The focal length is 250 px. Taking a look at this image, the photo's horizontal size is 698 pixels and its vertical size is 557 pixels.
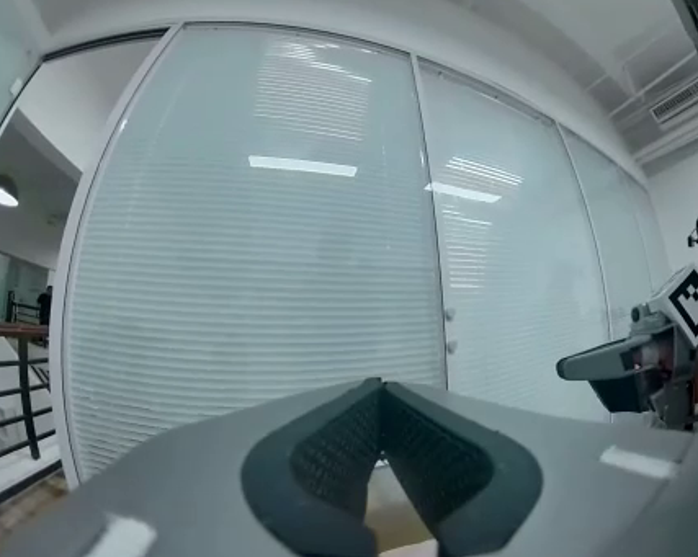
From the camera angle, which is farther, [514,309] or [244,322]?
[514,309]

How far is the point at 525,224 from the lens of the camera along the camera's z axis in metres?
0.905

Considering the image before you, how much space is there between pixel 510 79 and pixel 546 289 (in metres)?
1.505

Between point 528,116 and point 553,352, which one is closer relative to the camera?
point 553,352

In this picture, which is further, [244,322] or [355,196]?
[355,196]

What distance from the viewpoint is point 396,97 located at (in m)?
0.877

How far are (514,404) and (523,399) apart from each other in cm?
5.8

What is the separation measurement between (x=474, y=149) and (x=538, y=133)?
2.352 ft

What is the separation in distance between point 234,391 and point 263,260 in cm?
34.6

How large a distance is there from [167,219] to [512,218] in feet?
4.078

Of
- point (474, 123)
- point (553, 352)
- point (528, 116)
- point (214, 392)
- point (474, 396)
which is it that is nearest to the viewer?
point (214, 392)

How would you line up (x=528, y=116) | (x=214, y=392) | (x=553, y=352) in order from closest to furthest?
1. (x=214, y=392)
2. (x=553, y=352)
3. (x=528, y=116)

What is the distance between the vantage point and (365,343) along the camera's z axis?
26.44 inches

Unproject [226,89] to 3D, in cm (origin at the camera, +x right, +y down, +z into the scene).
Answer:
(-46.7, -67.5, 71.8)

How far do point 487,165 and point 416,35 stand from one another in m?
0.995

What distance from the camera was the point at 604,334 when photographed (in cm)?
92.3

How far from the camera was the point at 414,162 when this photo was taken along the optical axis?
2.711 ft

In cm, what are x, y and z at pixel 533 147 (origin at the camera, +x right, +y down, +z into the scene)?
(103.9, -74.7, 105.6)

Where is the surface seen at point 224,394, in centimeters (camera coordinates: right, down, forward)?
(-31.8, 29.3, 57.5)

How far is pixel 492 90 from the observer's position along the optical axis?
3.532 ft

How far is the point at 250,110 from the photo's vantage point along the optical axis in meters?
0.724

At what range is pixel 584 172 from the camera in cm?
117.2

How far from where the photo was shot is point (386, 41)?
936 mm
